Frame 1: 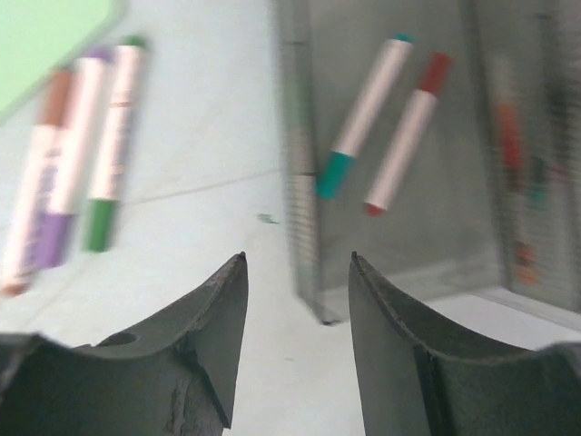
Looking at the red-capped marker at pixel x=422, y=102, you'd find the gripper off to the left in this shot.
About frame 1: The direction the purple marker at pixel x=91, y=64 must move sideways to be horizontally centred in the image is right.
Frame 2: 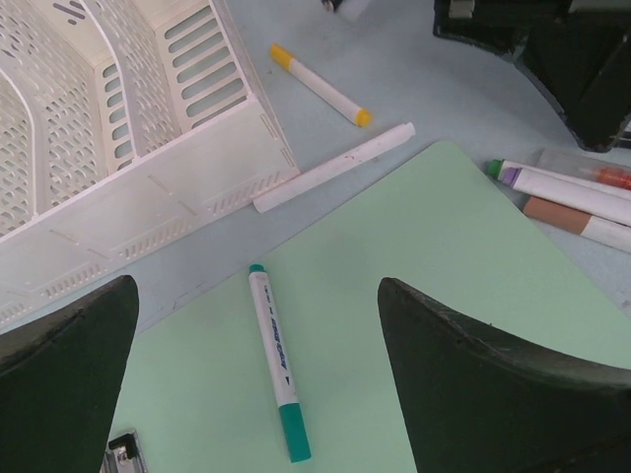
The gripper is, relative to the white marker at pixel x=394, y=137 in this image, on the left.
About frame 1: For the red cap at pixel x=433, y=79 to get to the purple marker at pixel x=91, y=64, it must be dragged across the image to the left.
